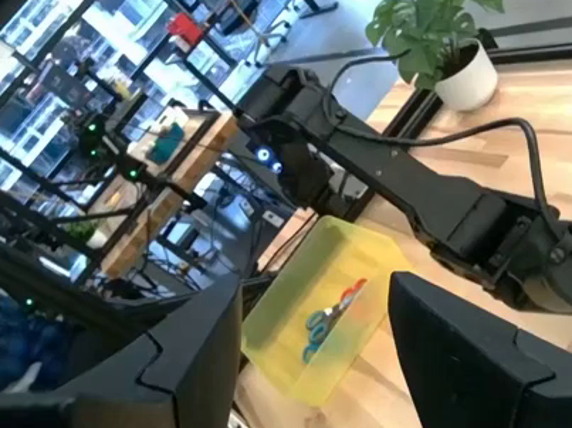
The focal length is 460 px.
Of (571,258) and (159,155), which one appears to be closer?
(571,258)

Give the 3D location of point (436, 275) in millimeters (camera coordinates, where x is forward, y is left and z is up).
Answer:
(619, -201, -83)

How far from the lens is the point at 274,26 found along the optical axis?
469.6 centimetres

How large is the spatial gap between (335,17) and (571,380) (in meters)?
4.584

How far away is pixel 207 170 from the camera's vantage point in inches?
68.62

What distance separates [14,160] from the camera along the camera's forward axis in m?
2.460

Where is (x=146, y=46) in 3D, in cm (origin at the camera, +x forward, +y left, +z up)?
(440.1, 132.8, 160.4)

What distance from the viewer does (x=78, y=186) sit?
9.006 feet

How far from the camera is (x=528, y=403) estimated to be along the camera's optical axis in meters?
0.061

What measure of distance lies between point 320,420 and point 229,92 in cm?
430.2

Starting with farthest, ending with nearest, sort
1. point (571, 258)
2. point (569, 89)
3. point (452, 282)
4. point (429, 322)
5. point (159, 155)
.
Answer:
point (159, 155) → point (569, 89) → point (452, 282) → point (571, 258) → point (429, 322)

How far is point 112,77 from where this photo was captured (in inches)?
121.84

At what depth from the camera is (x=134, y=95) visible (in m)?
3.074

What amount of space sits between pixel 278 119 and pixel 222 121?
4.515ft

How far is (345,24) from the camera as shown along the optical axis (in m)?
3.971

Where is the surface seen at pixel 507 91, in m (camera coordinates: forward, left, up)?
(0.742, -0.355, 0.196)

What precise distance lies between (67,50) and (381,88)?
297.9cm

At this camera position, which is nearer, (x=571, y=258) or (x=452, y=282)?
(x=571, y=258)

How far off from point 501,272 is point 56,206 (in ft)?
8.888

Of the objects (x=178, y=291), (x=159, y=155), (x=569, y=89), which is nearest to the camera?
(x=569, y=89)

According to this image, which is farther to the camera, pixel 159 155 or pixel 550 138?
pixel 159 155

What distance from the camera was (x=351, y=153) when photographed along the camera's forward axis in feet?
1.393

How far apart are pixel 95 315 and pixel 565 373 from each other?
676 millimetres
